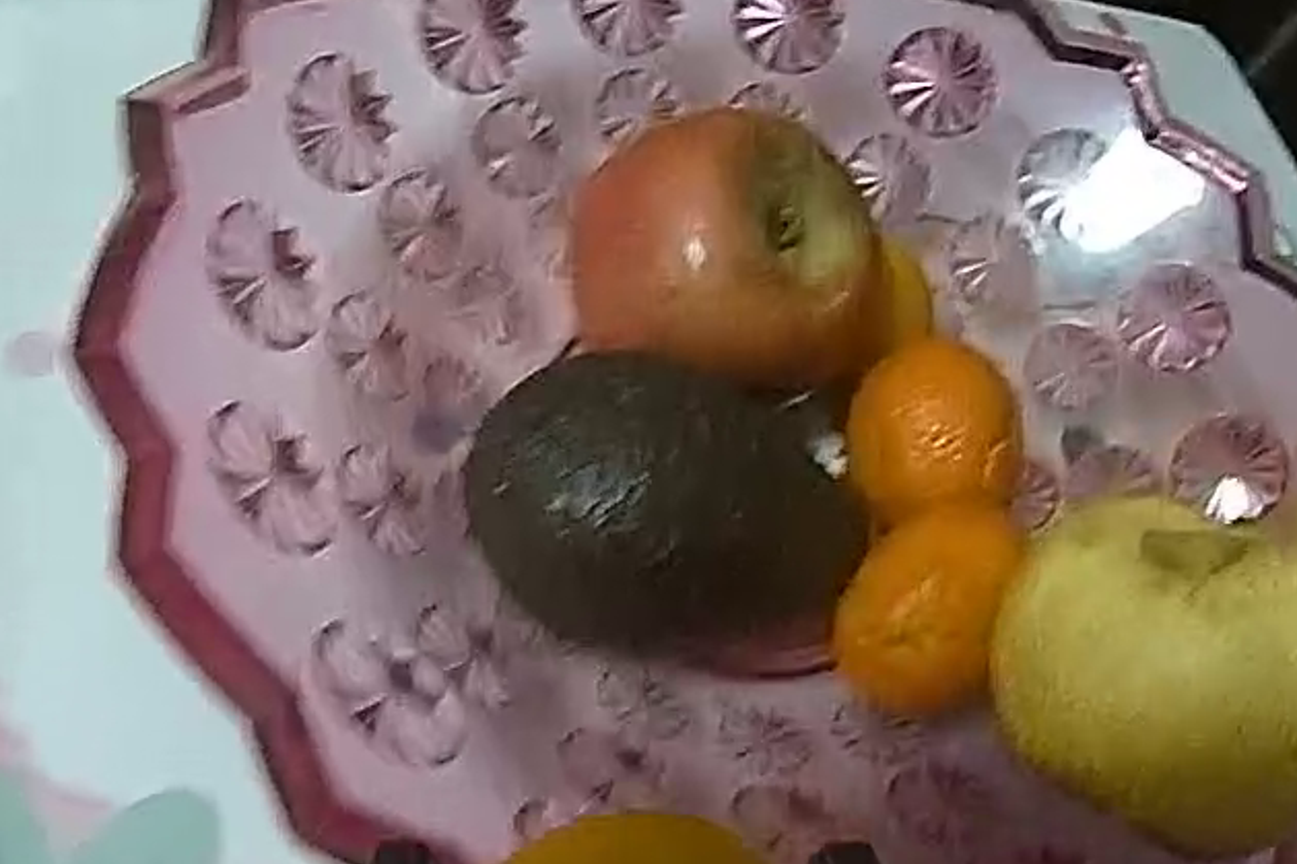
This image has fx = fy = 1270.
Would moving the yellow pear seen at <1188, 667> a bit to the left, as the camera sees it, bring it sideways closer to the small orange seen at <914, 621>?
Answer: yes
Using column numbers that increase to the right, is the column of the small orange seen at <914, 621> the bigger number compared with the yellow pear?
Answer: no
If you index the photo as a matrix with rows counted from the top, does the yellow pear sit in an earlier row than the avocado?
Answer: no
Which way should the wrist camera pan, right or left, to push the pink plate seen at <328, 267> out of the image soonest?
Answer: right
